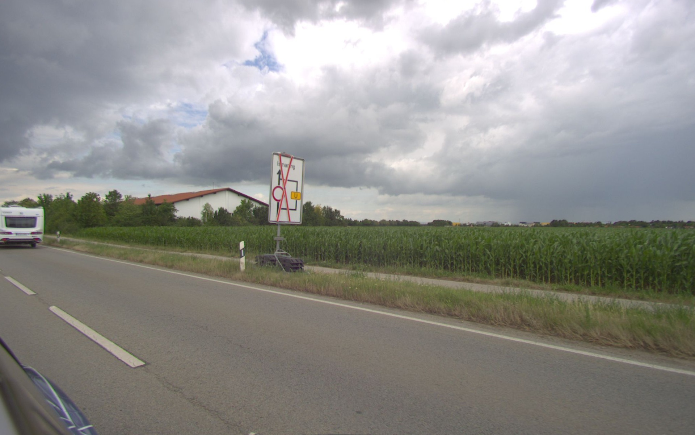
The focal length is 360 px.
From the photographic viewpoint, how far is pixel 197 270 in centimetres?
1168

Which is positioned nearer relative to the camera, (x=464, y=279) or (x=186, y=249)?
(x=464, y=279)

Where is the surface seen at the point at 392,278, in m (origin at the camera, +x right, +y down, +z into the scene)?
(1.77, 2.13, 12.67)

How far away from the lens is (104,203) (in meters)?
64.7

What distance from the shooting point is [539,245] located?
1167 cm

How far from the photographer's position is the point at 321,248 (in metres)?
17.9

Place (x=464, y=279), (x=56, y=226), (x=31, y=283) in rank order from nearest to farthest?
1. (x=31, y=283)
2. (x=464, y=279)
3. (x=56, y=226)

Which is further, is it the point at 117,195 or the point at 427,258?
the point at 117,195

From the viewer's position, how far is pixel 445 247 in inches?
597

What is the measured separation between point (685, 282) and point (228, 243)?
2120 centimetres

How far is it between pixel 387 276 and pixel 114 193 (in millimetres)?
68318

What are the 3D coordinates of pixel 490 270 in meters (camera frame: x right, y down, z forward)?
(5.13, 1.82, 12.49)

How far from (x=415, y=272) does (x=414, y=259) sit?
1386 mm

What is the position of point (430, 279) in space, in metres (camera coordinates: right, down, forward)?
(3.06, 2.11, 12.47)

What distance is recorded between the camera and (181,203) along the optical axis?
75.1m

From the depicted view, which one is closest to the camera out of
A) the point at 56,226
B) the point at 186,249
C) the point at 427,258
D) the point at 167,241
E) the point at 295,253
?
the point at 427,258

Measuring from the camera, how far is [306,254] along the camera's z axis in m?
18.4

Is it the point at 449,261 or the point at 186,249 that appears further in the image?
the point at 186,249

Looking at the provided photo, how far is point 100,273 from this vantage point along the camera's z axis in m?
11.7

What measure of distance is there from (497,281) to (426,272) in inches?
142

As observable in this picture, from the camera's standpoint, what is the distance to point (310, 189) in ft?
35.9

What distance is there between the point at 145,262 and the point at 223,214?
63.2 meters

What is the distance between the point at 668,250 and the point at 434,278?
631 cm
